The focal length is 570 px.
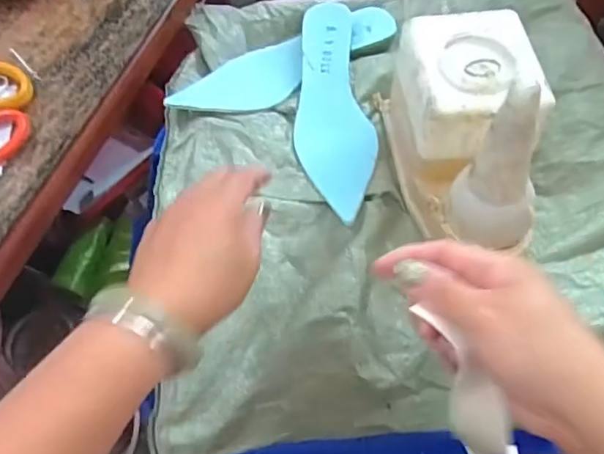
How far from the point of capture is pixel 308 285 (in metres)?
0.48

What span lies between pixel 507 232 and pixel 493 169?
2.54 inches

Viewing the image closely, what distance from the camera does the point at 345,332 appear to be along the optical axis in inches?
18.01

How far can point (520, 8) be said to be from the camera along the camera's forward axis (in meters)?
0.58

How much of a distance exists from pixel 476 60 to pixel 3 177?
0.39m

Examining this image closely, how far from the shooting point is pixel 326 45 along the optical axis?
1.935 ft

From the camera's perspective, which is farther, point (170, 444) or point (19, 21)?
point (19, 21)

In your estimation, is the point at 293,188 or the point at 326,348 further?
the point at 293,188

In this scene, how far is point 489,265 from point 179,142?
0.34 metres

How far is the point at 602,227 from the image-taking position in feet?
1.58

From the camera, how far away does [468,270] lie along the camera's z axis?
308 millimetres

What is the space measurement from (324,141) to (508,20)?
0.19 metres

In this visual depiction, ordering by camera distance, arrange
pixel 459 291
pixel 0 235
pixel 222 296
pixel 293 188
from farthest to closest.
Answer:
1. pixel 293 188
2. pixel 0 235
3. pixel 222 296
4. pixel 459 291

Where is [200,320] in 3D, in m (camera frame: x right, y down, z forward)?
(-0.060, 0.055, 0.334)

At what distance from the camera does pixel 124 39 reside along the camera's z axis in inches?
21.12

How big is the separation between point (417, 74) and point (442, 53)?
1.06 inches

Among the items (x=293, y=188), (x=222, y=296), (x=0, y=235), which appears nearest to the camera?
(x=222, y=296)

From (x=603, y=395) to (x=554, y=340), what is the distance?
0.03 metres

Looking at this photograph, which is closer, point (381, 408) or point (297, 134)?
point (381, 408)

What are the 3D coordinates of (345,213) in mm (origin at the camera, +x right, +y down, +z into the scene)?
(38, -12, 491)

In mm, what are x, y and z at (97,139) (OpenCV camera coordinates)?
(-188, -80, 533)

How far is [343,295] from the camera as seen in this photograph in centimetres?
46.1

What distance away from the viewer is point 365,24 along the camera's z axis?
62.2cm
